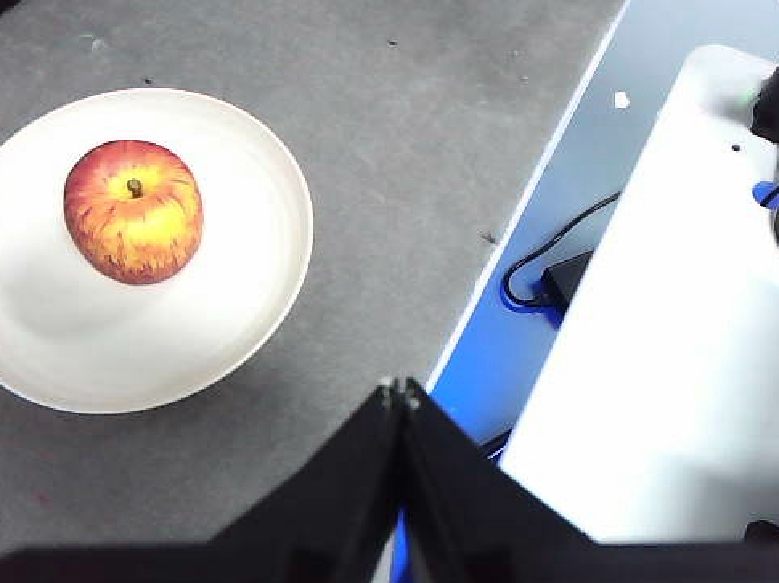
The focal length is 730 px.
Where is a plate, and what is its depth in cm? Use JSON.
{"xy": [74, 339], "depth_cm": 40.2}
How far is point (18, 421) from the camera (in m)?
0.386
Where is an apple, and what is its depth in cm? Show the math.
Position in the image: (132, 199)
Opposite edges: (134, 140), (134, 283)
Span in pixels = 283 - 140 = 143 px
True span ~ 7.8 cm
Distance = focal length * true span / span in pixels = 730 * 7.8 / 143 = 39.8 cm
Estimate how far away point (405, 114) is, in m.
0.478
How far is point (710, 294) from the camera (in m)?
0.427
